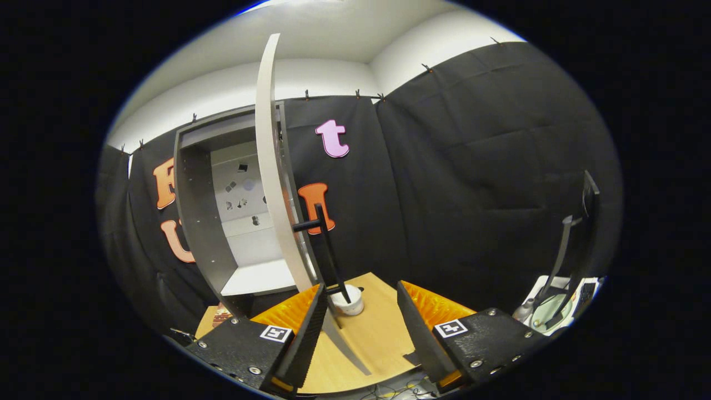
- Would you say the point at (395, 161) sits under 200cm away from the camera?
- yes
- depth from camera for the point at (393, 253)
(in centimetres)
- roughly 103.2cm
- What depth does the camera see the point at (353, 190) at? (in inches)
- roughly 37.0in
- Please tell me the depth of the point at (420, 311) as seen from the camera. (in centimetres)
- roughly 8.7cm
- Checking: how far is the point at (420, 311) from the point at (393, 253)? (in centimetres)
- roughly 99.7cm
